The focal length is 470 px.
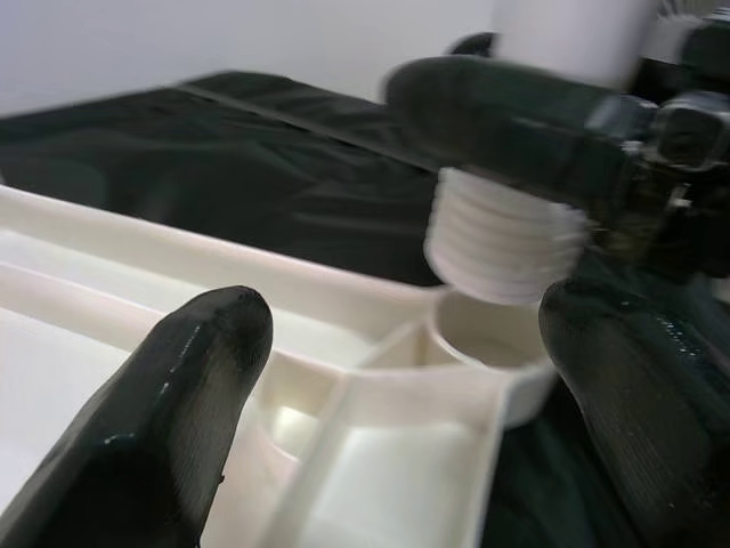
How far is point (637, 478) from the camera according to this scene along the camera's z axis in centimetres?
6.9

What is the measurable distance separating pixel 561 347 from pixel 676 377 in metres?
0.029

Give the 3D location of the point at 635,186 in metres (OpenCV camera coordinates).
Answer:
(0.052, -0.017, 0.090)

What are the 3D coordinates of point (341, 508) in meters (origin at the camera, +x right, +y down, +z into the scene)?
(-0.011, 0.086, 0.168)

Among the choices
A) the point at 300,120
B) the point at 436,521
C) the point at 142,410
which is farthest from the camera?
the point at 300,120

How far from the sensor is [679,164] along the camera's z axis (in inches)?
3.36

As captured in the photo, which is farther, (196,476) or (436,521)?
(436,521)

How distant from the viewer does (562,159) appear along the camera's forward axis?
0.300ft

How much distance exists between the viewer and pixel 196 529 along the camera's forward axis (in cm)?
6.8

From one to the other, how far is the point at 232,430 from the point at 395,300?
0.129 metres

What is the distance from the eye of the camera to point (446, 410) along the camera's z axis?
18.6cm

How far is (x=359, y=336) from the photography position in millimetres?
216

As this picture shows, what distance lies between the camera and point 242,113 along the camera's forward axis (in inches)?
17.08

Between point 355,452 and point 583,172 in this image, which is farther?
point 355,452

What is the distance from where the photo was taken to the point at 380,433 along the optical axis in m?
0.188

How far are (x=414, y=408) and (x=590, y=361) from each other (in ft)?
0.376

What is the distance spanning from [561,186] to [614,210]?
1.2 cm

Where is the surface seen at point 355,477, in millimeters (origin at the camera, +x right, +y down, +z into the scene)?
(-6, 78, 176)

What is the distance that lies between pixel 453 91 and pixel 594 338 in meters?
0.055

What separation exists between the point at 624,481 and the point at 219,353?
67mm

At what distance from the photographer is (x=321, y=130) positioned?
0.408 m

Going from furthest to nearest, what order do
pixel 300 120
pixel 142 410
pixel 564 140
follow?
1. pixel 300 120
2. pixel 564 140
3. pixel 142 410

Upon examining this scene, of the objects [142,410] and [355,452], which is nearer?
[142,410]
